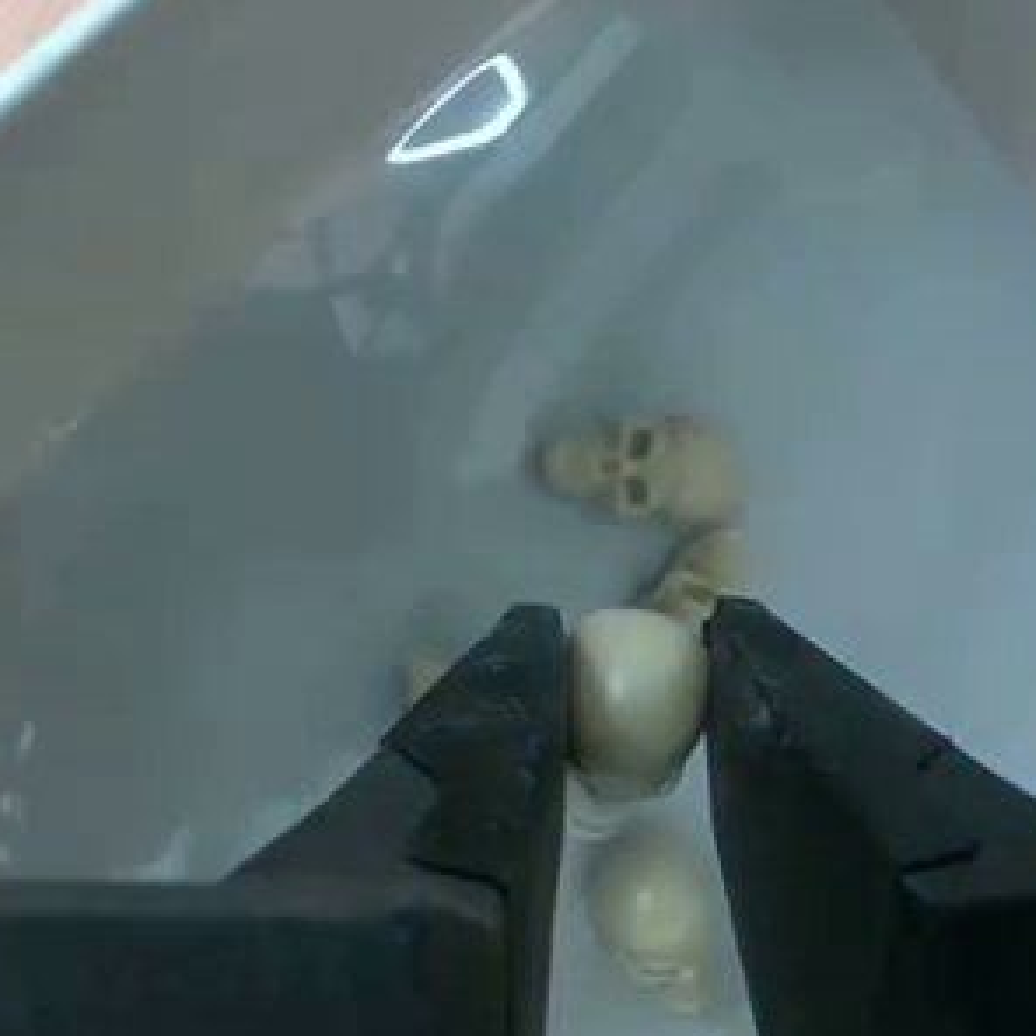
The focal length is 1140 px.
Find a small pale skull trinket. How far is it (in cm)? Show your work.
Position in the image: (628, 694)
Endpoints: (640, 610), (640, 799)
Span in pixels = 799 - 610 = 189 px
Real span ≈ 1.6 cm
Depth = focal length · real span / span in pixels = 1140 · 1.6 / 189 = 9.7 cm
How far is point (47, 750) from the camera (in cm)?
14.0
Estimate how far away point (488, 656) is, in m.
0.09
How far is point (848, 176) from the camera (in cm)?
16.3
